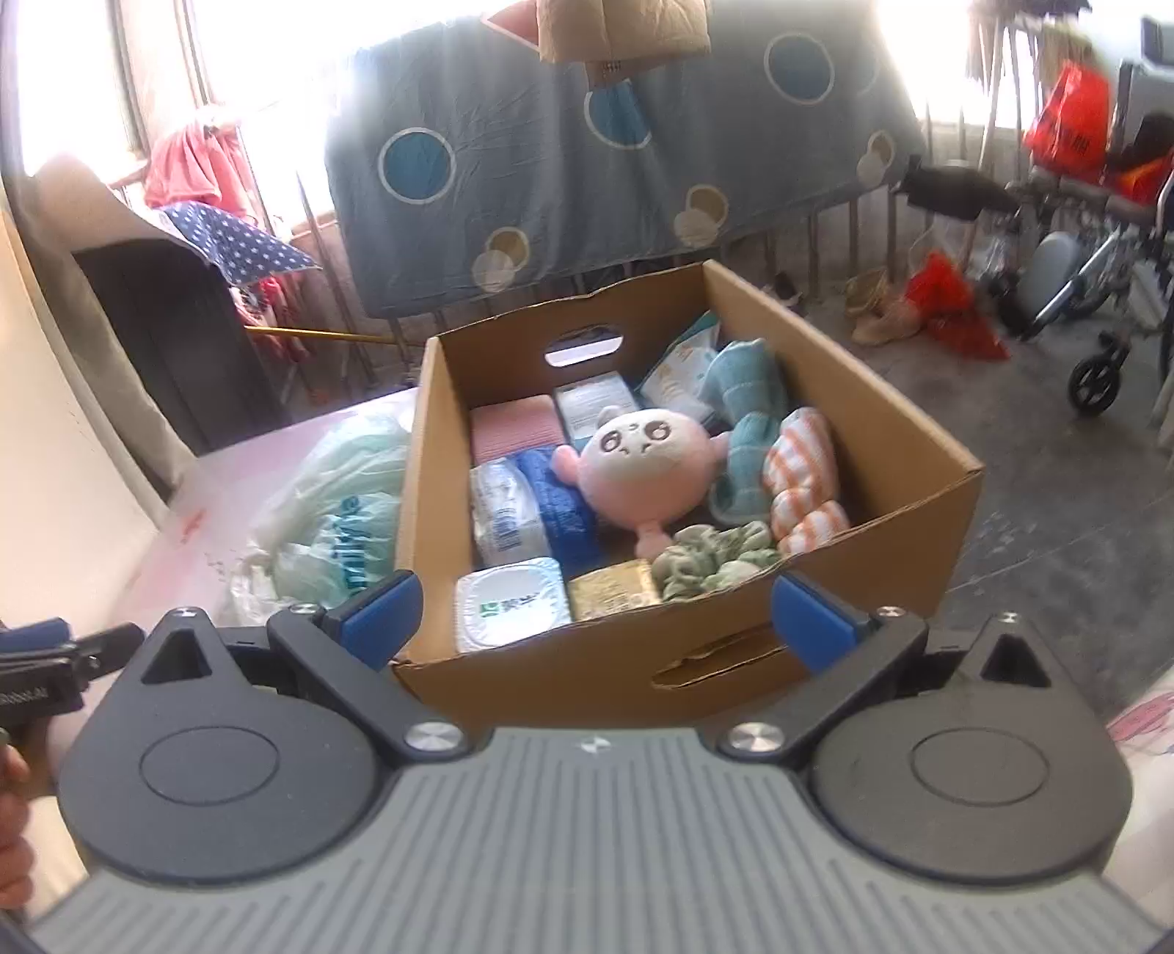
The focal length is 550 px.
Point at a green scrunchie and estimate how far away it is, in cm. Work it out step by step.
Pixel: (716, 558)
Endpoints: (651, 574), (772, 540)
Size in pixels = sqrt((772 - 651)^2 + (574 - 540)^2) = 126 px
Real size: about 7.8 cm
Depth = focal length * real size / size in pixels = 550 * 7.8 / 126 = 34.0 cm
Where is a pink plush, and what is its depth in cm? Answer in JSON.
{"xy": [646, 456], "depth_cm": 36.1}
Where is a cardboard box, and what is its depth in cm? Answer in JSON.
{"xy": [918, 470], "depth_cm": 26.2}
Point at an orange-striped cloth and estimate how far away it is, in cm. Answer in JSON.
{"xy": [804, 478], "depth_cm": 32.8}
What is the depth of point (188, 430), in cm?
74.5
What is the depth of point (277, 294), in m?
1.534
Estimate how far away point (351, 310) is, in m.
1.589
